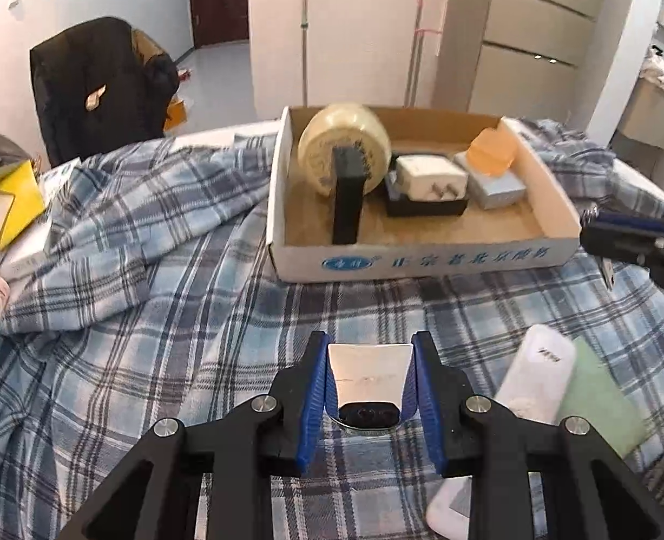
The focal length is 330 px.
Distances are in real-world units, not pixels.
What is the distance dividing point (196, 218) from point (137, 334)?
0.348 ft

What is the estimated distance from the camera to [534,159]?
0.26 metres

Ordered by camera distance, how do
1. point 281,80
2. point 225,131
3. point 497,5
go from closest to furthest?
point 225,131, point 497,5, point 281,80

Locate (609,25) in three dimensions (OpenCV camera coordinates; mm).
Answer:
(1278, -1166, 821)

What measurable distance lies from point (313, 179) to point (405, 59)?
1520 mm

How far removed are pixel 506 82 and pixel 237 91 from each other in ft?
6.35

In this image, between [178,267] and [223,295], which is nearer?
[223,295]

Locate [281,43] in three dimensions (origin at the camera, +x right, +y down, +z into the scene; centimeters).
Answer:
(-26.9, -105.3, 129.3)

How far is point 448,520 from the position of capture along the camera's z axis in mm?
118

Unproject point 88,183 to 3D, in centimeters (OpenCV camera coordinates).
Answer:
(-25.8, -8.4, 27.0)

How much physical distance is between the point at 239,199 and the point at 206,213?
3.2 cm

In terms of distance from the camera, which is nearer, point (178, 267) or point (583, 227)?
point (583, 227)

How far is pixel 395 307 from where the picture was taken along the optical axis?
0.677ft

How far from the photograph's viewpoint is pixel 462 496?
125 mm

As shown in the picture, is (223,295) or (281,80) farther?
(281,80)

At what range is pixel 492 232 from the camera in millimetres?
257

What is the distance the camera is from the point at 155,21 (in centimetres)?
218.3

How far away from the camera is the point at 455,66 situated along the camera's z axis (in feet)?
3.93

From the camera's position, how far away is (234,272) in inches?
8.87

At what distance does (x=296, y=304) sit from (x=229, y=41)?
14.196 ft

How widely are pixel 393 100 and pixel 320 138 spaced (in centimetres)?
157.5

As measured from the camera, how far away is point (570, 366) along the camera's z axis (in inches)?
6.40

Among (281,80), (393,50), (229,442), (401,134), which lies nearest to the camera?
(229,442)
